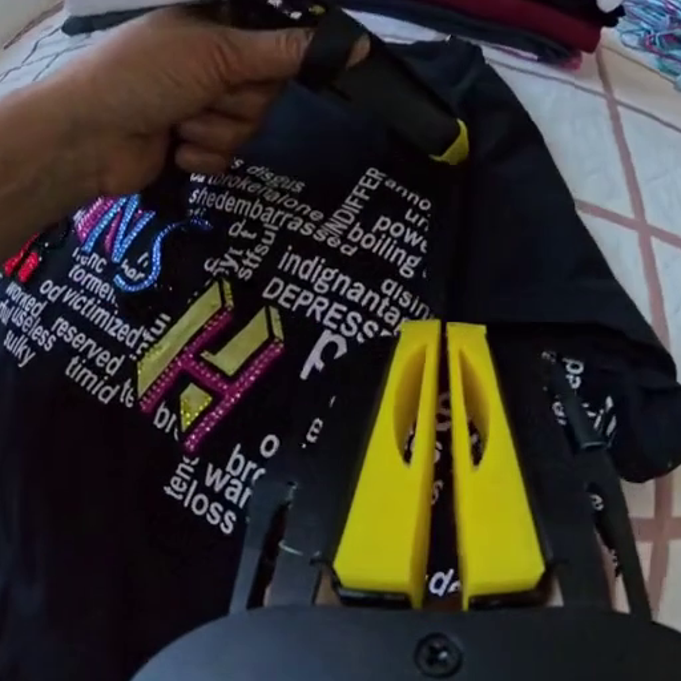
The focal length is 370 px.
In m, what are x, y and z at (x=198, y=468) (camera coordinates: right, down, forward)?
(-0.063, 0.052, 0.153)

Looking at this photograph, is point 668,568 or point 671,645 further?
point 668,568

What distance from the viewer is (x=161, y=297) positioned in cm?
18.7

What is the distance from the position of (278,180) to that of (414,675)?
223 mm

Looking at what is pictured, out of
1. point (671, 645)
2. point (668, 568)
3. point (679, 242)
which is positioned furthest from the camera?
point (679, 242)

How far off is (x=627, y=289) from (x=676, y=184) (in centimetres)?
16.7

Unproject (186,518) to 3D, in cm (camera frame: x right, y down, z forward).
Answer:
(-7.0, 7.2, 14.5)

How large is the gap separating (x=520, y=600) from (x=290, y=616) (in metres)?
0.04

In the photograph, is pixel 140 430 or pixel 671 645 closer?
pixel 671 645

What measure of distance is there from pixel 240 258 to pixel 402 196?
92 millimetres

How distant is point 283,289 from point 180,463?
9.1cm

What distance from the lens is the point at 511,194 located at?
193mm

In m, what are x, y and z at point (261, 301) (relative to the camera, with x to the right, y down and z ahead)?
(-0.038, -0.019, 0.179)

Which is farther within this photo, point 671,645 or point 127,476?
point 127,476

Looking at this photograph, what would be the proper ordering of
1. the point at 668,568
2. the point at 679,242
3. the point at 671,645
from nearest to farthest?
the point at 671,645 → the point at 668,568 → the point at 679,242

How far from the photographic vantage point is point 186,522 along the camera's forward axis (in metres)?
0.14

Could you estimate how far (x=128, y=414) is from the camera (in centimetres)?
16.6

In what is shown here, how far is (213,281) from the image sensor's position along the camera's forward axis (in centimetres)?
18.7

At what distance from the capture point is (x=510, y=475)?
0.07 meters

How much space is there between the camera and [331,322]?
0.17 meters

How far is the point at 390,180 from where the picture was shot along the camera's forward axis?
7.98 inches

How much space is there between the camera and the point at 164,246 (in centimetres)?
19.9

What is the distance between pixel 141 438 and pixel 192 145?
0.13m
